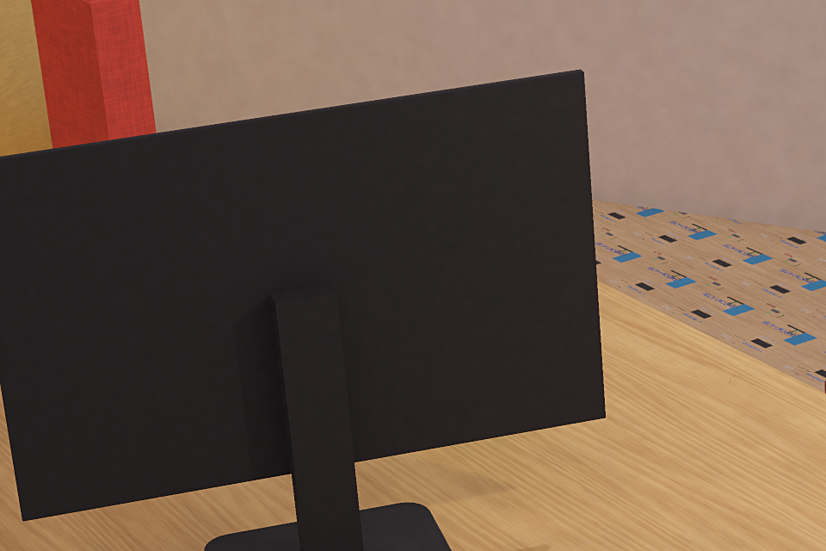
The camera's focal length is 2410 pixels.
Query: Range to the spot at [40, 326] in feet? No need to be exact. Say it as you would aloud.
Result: seven feet
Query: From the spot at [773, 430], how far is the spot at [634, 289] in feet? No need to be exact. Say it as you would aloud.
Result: nine feet
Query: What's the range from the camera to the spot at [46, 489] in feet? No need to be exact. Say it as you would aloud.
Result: seven feet
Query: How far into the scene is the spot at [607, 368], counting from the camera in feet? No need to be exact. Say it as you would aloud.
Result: nine feet
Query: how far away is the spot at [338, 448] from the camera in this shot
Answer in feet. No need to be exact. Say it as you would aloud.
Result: seven feet
